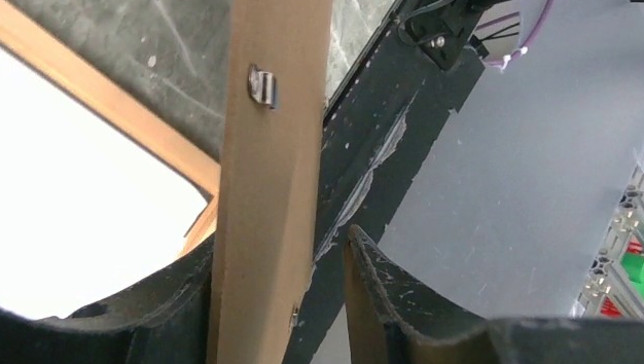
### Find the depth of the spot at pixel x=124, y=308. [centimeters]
7.5

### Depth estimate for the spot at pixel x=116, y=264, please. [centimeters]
31.3

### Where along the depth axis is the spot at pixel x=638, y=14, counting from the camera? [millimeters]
664

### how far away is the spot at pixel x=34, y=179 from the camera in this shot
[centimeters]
28.1

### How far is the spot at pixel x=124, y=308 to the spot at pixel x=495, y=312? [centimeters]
55.7

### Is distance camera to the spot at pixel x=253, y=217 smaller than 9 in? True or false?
true

